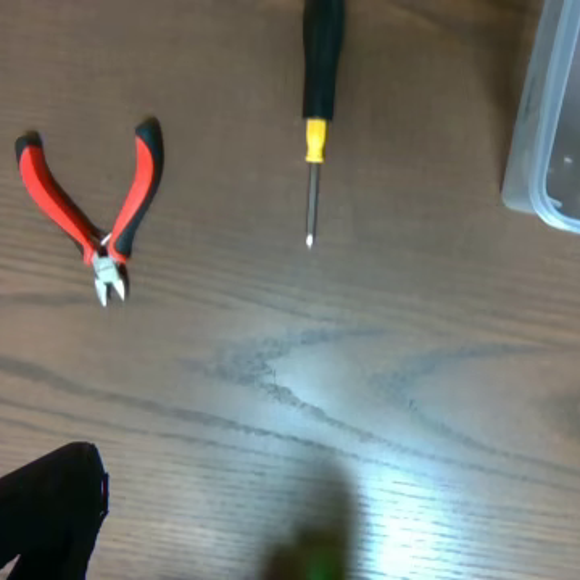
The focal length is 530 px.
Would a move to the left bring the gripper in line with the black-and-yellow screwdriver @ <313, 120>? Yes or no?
yes

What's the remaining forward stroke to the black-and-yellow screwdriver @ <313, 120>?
24.1 centimetres

